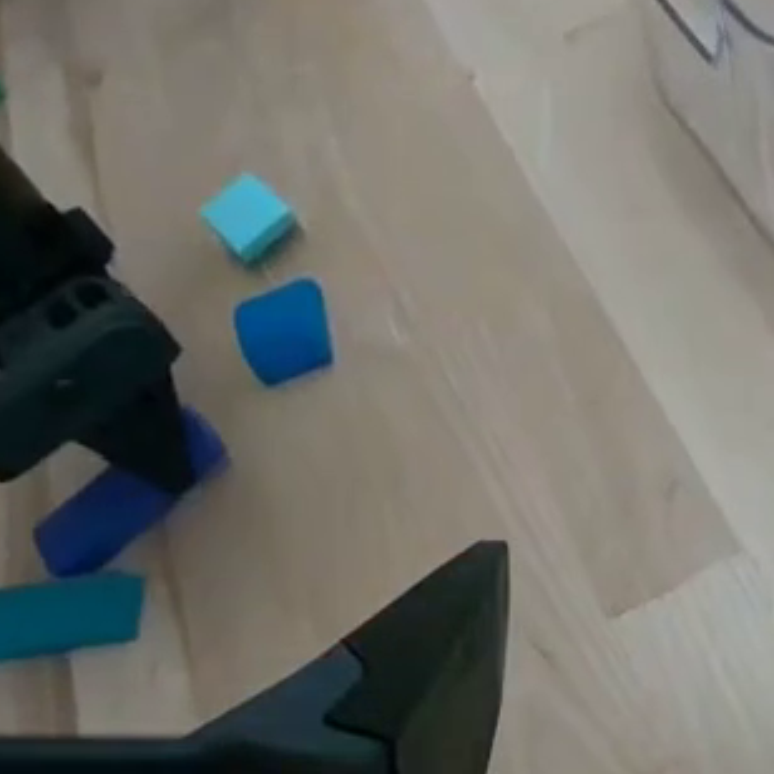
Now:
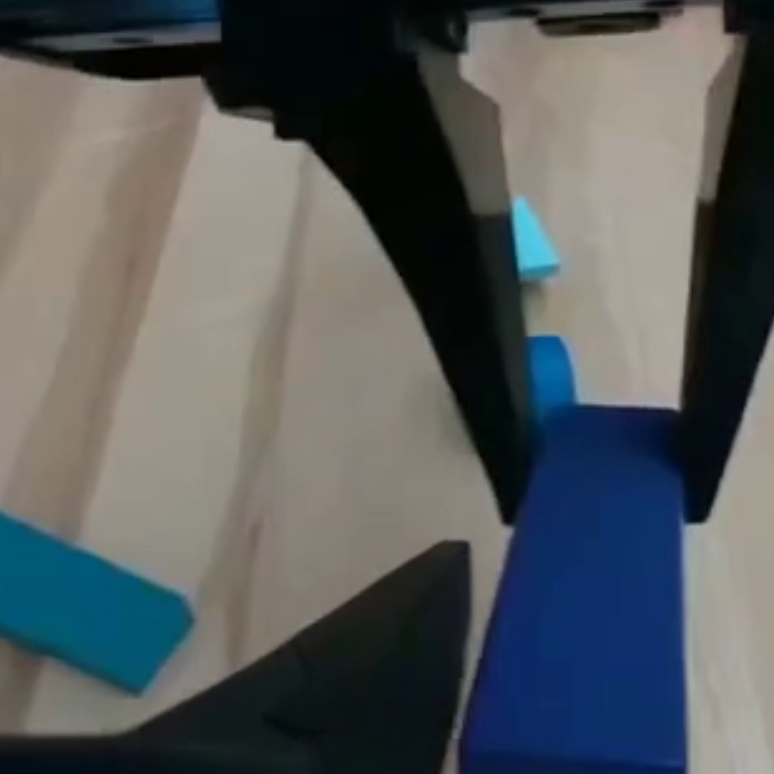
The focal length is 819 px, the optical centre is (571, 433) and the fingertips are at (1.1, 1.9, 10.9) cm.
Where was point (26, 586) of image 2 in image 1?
[33, 623]
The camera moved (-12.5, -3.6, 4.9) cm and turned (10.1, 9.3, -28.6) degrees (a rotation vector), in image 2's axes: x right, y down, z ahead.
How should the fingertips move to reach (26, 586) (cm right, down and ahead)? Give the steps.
In image 1: (33, 623)
Lens distortion: small
Without the rotation = (33, 623) rotated by (-10.1, -9.3, 28.6) degrees = (-269, 440)
Parallax in x = -269 - 26 = -295 px
Pixels from centre = -269 - 571 = -840 px
Depth = (focal length · move right - pixels from centre · move ahead) / parallax = (819 · (-12.5) - (-840) · 4.9) / (-295) = (-10237.5 - (-4116)) / (-295) = -6121.5 / (-295) = 20.8 cm
Right of the camera ≈ -14.0 cm
Down from the camera ≈ 3.9 cm
From the fingertips = (right, down, depth) - fingertips = (-14.0, 3.9, 20.8) - (1.1, 1.9, 10.9) = (-15.1, 2.0, 9.9) cm
Between the fingers? no
